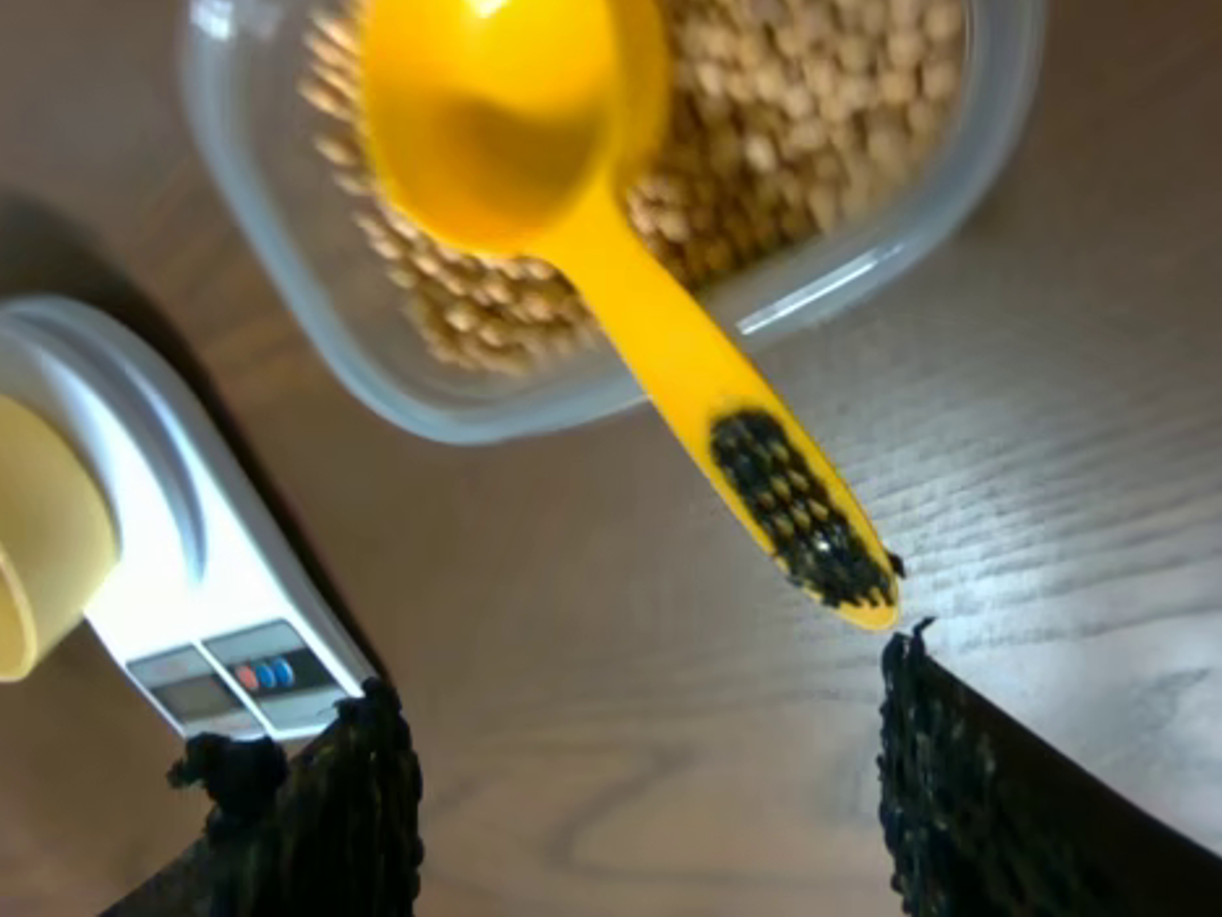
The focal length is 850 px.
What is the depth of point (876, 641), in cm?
25.3
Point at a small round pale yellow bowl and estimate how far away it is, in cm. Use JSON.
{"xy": [9, 497], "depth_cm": 29.2}
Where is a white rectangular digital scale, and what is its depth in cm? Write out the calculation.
Pixel: (212, 617)
Edges: (7, 303), (291, 738)
Size in the image = √((291 − 7)² + (738 − 303)²) = 520 px
True size ≈ 21.9 cm
Distance from the camera = focal length × true size / size in the image = 850 × 21.9 / 520 = 35.8 cm
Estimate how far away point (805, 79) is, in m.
0.157
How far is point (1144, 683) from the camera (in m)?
0.224
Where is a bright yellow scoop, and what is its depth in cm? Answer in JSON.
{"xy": [513, 64], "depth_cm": 17.6}
